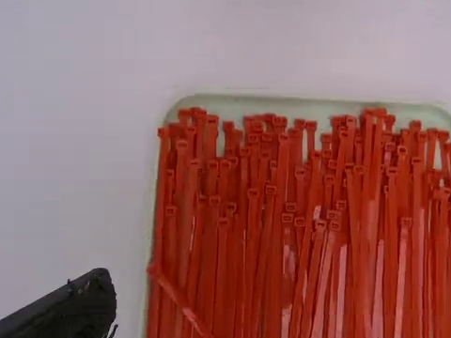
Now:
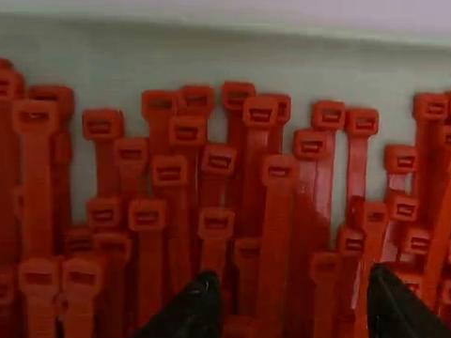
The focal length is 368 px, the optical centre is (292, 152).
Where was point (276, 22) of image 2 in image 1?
[282, 95]
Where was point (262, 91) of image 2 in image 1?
[278, 116]
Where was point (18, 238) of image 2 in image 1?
[204, 157]
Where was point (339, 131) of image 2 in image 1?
[304, 129]
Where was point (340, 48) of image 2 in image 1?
[303, 102]
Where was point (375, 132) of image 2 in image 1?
[316, 129]
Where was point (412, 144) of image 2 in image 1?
[330, 132]
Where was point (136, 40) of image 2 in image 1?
[239, 101]
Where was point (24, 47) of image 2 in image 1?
[207, 103]
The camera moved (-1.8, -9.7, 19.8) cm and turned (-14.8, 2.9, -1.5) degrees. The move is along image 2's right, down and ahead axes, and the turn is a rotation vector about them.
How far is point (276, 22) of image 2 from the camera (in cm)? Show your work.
Same point in image 1: (282, 95)
Lens distortion: small
With the camera's turn undone = (282, 95) rotated by (14.8, -2.9, 1.5) degrees = (265, -10)
Parallax in y = -10 − 22 = -32 px
Pixels from centre = -10 − 152 = -162 px
Depth = (focal length × move down − pixels from centre × move ahead) / parallax = (368 × (-9.7) − (-162) × 19.8) / (-32) = (-3569.6 − (-3207.6)) / (-32) = -362 / (-32) = 11.3 cm
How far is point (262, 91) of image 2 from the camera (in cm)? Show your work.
Same point in image 1: (278, 116)
Lens distortion: small
With the camera's turn undone = (278, 116) rotated by (14.8, -2.9, 1.5) degrees = (260, 14)
Parallax in y = 14 − 91 = -77 px
Pixels from centre = 14 − 152 = -138 px
Depth = (focal length × move down − pixels from centre × move ahead) / parallax = (368 × (-9.7) − (-138) × 19.8) / (-77) = (-3569.6 − (-2732.4)) / (-77) = -837.2 / (-77) = 10.9 cm
